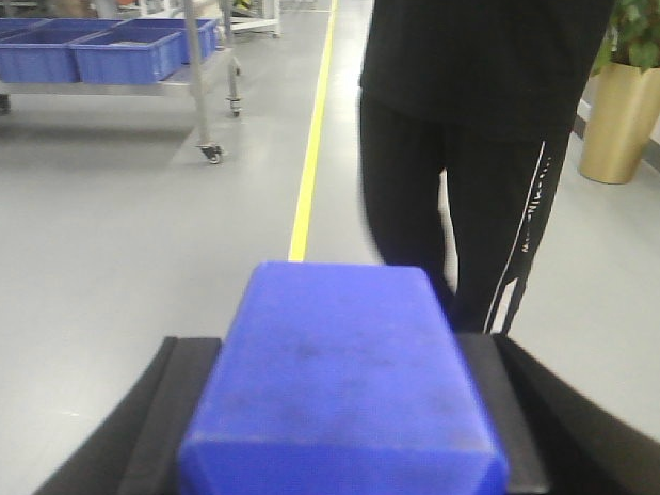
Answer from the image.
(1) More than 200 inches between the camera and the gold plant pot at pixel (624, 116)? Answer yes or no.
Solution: no
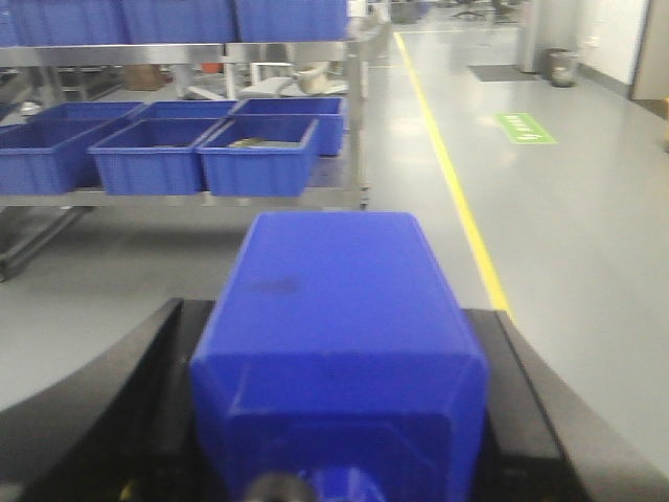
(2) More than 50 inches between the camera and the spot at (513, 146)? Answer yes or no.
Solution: yes
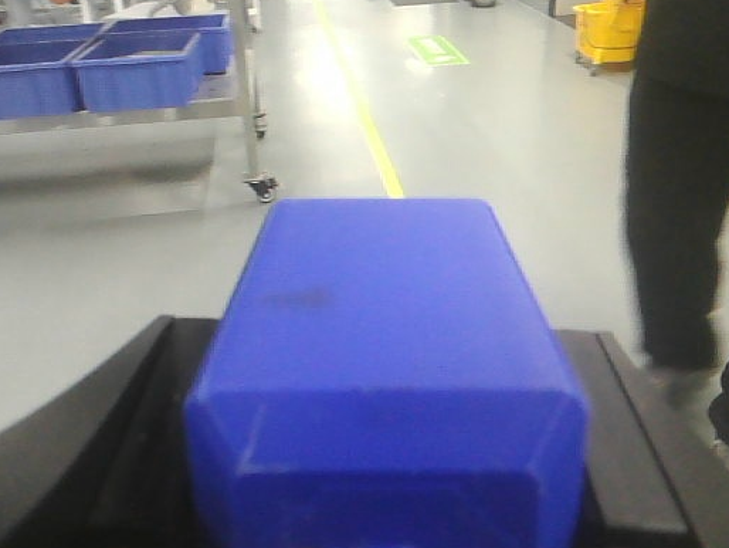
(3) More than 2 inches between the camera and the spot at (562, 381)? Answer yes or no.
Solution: yes
